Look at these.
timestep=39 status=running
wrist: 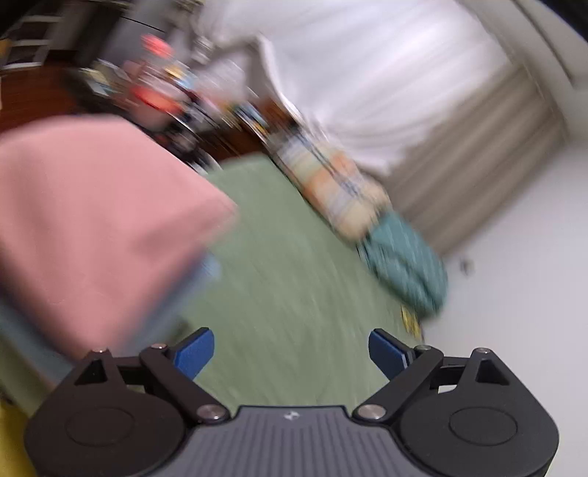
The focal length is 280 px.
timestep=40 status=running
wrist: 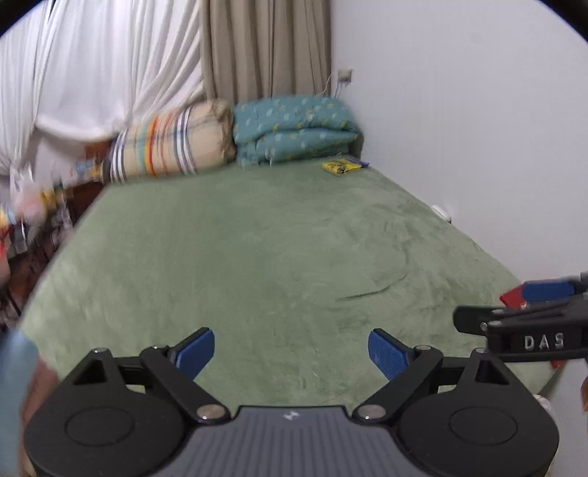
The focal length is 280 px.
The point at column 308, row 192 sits 1.03 meters from the camera.
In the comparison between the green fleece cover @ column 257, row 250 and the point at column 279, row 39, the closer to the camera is the green fleece cover @ column 257, row 250.
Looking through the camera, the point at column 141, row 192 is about 1.09 meters away.
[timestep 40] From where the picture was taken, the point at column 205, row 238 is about 0.75 meters away.
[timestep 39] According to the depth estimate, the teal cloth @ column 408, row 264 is 1.58 meters from the camera.
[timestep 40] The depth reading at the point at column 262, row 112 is 1.37 meters.
